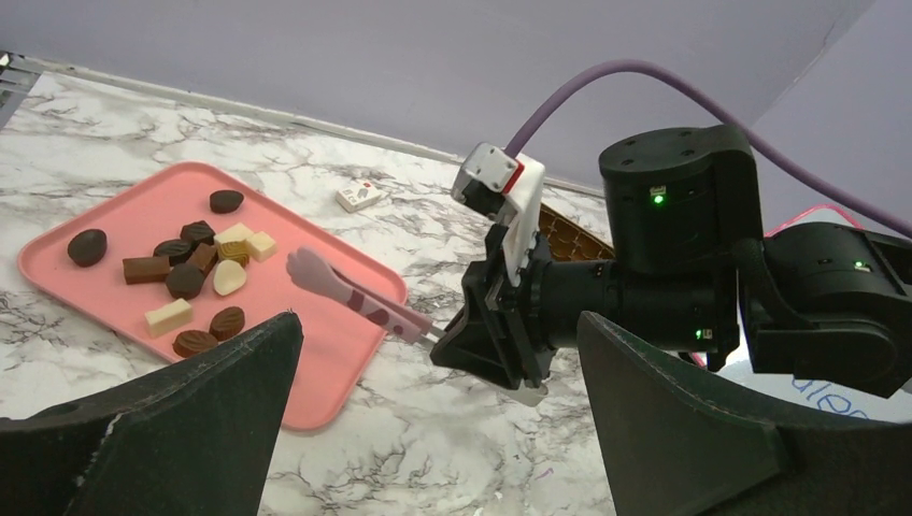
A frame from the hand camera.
**How far away is the chocolate at [86, 247] from the hand's fingertips? Reply in plain English.**
I'd put it at 41.9 cm.

